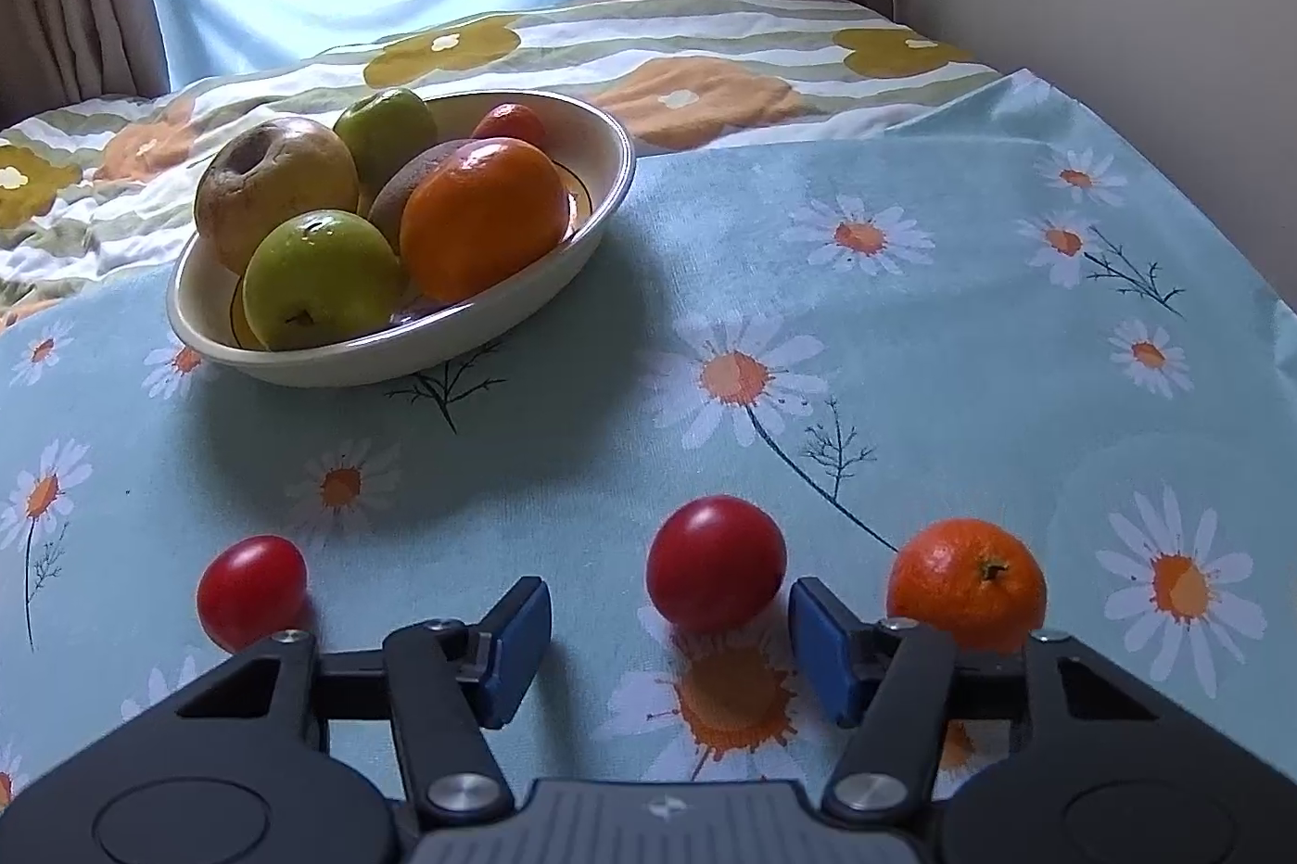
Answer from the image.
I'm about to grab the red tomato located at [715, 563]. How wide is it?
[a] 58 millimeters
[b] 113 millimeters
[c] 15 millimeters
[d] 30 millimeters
[d]
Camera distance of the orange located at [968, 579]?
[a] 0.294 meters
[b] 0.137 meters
[b]
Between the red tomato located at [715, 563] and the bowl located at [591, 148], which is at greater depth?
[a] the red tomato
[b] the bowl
[b]
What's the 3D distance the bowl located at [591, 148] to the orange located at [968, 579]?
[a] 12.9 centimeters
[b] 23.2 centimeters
[b]
